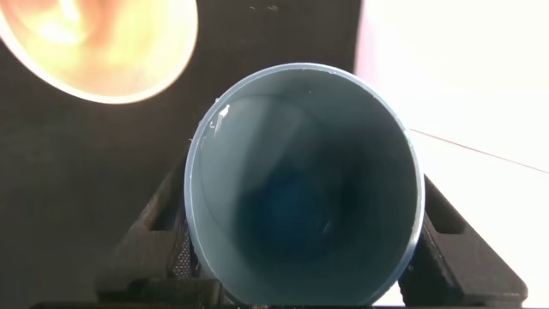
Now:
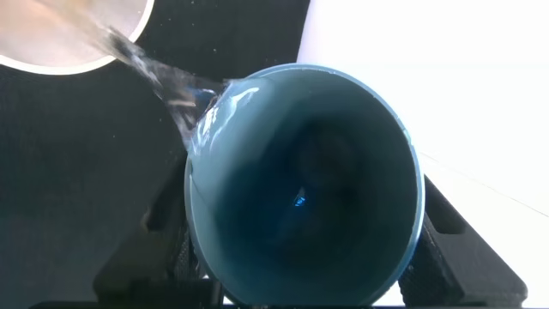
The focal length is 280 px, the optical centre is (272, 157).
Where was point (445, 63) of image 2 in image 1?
[534, 53]
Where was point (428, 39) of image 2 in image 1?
[504, 31]
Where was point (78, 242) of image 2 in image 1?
hidden
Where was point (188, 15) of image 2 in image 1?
[240, 52]
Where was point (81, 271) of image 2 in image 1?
hidden
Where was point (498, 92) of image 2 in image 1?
out of view
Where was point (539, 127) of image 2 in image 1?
out of view
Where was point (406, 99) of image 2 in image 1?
[487, 103]
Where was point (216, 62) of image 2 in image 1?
hidden
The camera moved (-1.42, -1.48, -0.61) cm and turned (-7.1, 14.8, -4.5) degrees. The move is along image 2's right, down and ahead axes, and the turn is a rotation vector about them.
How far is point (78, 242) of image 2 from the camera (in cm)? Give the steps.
In image 1: hidden, so can't triangulate
Estimated depth ≈ 29.8 cm
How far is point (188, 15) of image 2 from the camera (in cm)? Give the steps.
In image 1: (240, 52)
Lens distortion: small
With the camera's turn undone = (240, 52) rotated by (7.1, -14.8, 4.5) degrees = (170, -4)
Shift in y = -4 - 15 = -19 px
Pixels from centre = -4 - 157 = -161 px
Depth = (focal length · move down - pixels from centre · move ahead) / shift = (280 · (-1.48) - (-161) · (-0.61)) / (-19) = (-414.4 - 98.21) / (-19) = -512.61 / (-19) = 27.0 cm
